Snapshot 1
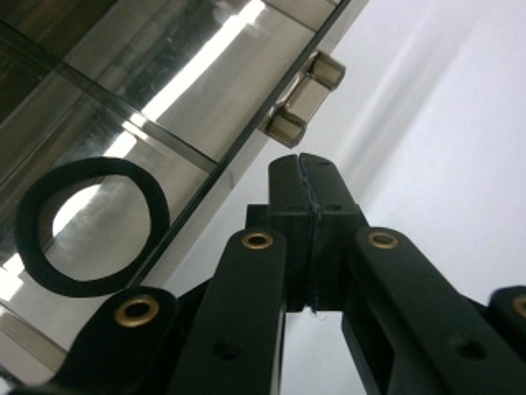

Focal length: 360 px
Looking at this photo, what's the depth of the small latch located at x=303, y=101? around 115 millimeters
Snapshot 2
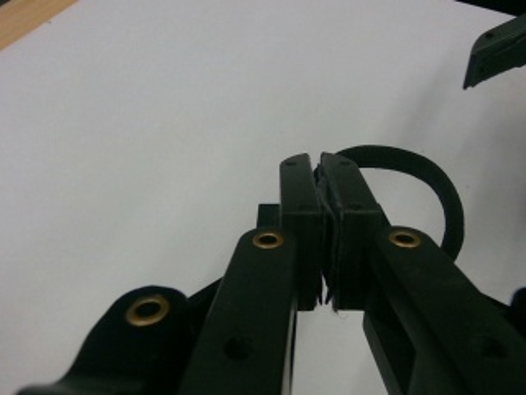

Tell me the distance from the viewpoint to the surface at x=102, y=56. around 305 millimeters
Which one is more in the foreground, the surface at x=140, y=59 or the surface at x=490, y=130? the surface at x=490, y=130
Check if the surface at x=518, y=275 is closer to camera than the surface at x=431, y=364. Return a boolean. false
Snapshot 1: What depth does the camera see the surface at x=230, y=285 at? around 65 millimeters
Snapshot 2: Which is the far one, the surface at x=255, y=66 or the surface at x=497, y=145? the surface at x=255, y=66
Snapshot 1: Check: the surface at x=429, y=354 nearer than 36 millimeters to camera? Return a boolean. false
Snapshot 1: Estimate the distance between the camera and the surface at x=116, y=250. around 186 millimeters
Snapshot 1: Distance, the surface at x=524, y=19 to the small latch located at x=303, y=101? around 203 millimeters
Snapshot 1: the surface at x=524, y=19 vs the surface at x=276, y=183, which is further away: the surface at x=524, y=19
